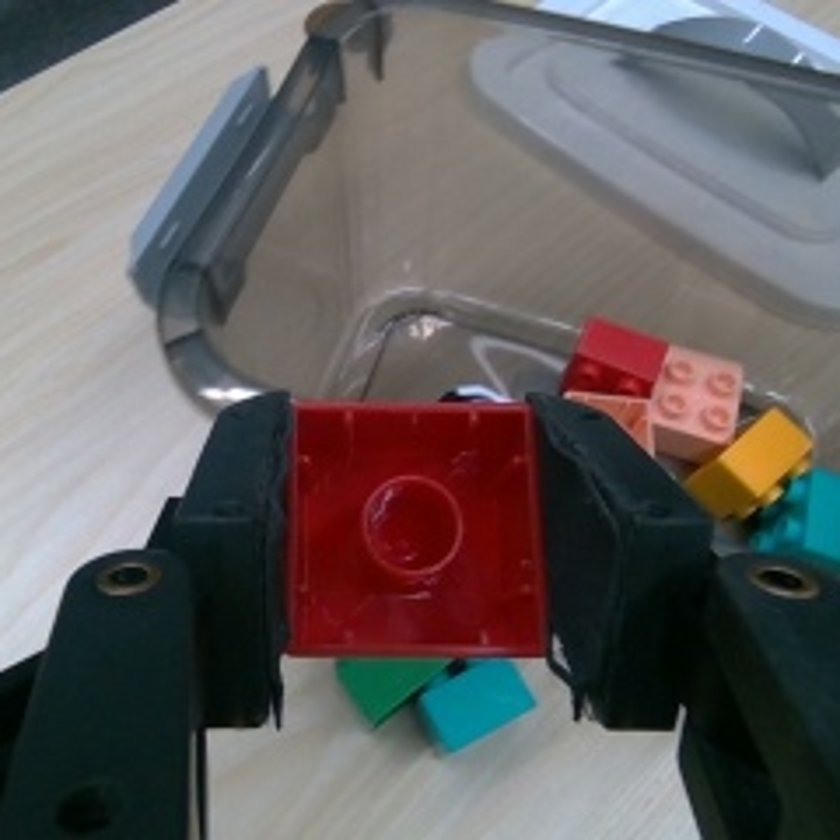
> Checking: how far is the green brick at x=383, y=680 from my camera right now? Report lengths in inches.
9.4 inches
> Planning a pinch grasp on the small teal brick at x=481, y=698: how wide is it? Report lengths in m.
0.019 metres
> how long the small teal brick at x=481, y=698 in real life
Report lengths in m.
0.032 metres
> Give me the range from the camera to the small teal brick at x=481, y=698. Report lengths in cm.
23.5 centimetres
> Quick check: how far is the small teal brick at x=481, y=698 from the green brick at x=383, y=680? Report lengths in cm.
3.1 centimetres
